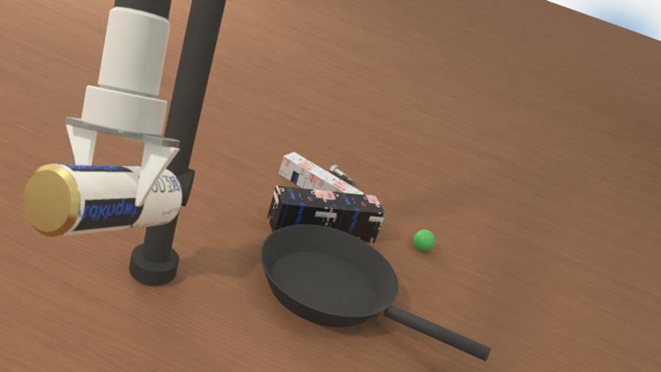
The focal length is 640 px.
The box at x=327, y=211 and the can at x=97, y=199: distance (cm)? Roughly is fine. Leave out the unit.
73
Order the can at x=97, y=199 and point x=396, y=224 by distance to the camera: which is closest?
can at x=97, y=199
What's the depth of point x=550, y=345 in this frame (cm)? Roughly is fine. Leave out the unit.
113
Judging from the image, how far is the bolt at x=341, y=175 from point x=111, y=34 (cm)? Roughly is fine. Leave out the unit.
96
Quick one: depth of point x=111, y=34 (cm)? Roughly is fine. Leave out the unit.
49
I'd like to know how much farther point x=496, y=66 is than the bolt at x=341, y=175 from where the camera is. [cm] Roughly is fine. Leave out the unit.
133
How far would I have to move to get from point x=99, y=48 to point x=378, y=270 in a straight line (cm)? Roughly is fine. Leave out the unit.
103
